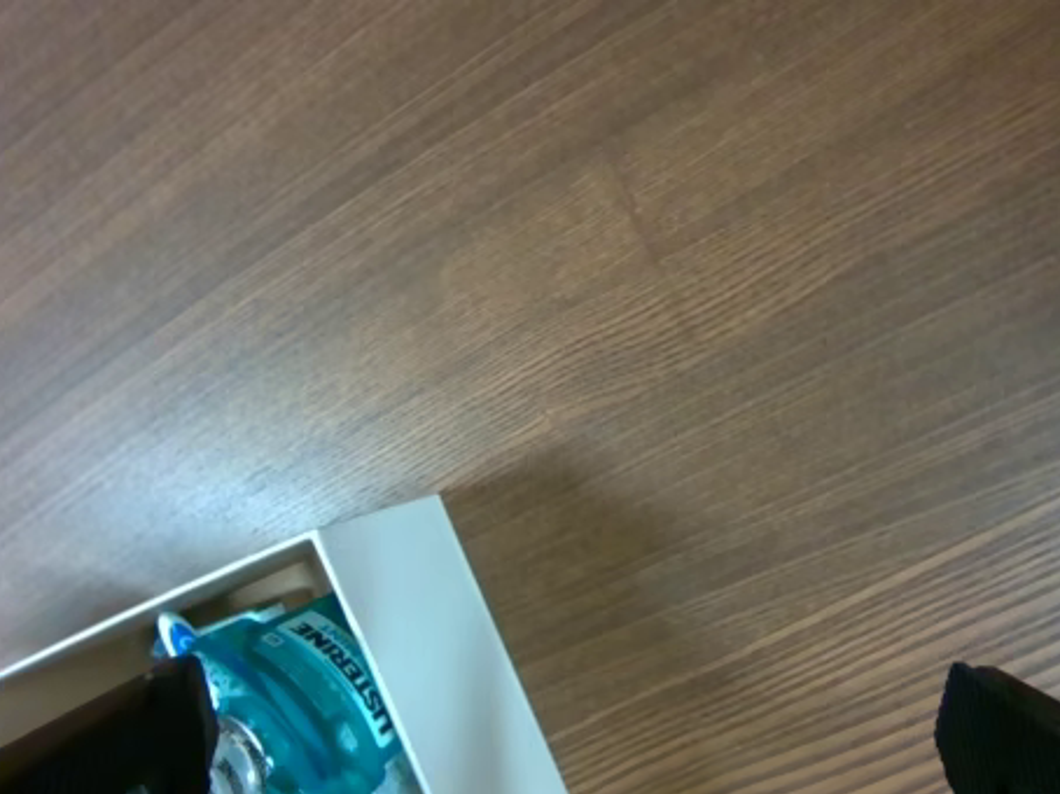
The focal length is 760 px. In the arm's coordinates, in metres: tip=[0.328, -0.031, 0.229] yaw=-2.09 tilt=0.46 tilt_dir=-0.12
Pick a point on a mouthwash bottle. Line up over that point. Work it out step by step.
Mouthwash bottle: at (309, 746)
Where the gripper would land: (701, 492)
Error right in the image ~ -0.111 m
Error up in the image ~ -0.068 m
Image right, in the arm's axes = (cos(yaw), sin(yaw)) = (cos(-2.09), sin(-2.09)) = (-0.496, -0.868)
Image up, in the arm's axes = (-sin(yaw), cos(yaw)) = (0.868, -0.496)
Move = error right * image right + error up * image up = -0.111 * (-0.496, -0.868) + (-0.068) * (0.868, -0.496) = (-0.004, 0.130) m
New position = tip + move = (0.328, -0.031) + (-0.004, 0.130) = (0.324, 0.099) m
Distance to move = sqrt((-0.004)**2 + 0.130**2) = 0.130 m
Lined up before the move (within 0.02 m)? 0.130 >= 0.02, so no
